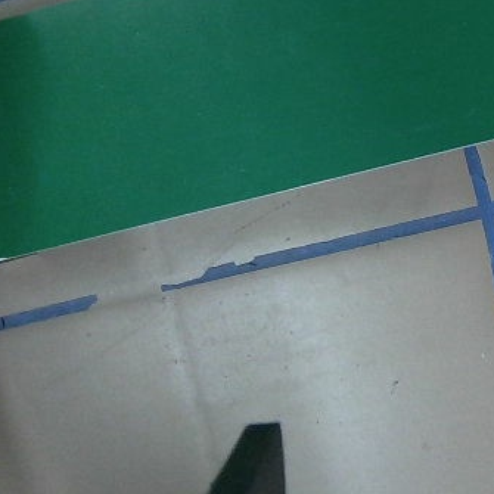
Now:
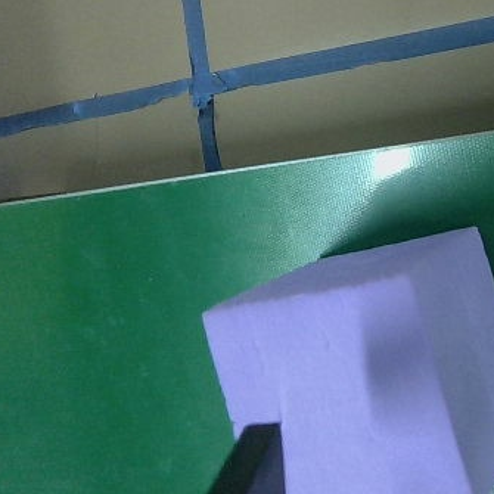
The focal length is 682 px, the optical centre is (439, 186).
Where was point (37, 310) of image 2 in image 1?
[0, 93]
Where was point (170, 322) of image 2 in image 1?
[97, 79]
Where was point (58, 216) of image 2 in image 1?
[13, 30]
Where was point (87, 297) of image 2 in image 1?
[38, 76]
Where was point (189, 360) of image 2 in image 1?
[112, 99]
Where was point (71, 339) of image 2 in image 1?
[27, 106]
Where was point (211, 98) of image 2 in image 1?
out of view
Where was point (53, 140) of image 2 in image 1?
out of view
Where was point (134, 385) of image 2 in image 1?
[75, 124]
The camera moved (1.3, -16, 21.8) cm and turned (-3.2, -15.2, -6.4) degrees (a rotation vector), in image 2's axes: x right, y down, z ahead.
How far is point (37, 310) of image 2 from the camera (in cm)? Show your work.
Same point in image 1: (0, 93)
Lens distortion: small
Without the rotation = (0, 93) rotated by (3.2, 15.2, 6.4) degrees = (233, 33)
Shift in y = 33 - 310 = -277 px
Pixels from centre = 33 - 186 = -153 px
Depth = (focal length · move down - pixels from centre · move ahead) / shift = (682 · (-16) - (-153) · 21.8) / (-277) = (-10912 - (-3335.4)) / (-277) = -7576.6 / (-277) = 27.4 cm
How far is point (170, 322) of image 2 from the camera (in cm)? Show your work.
Same point in image 1: (97, 79)
Lens distortion: small
Without the rotation = (97, 79) rotated by (3.2, 15.2, 6.4) degrees = (313, 25)
Shift in y = 25 - 322 = -297 px
Pixels from centre = 25 - 186 = -161 px
Depth = (focal length · move down - pixels from centre · move ahead) / shift = (682 · (-16) - (-161) · 21.8) / (-297) = (-10912 - (-3509.8)) / (-297) = -7402.2 / (-297) = 24.9 cm
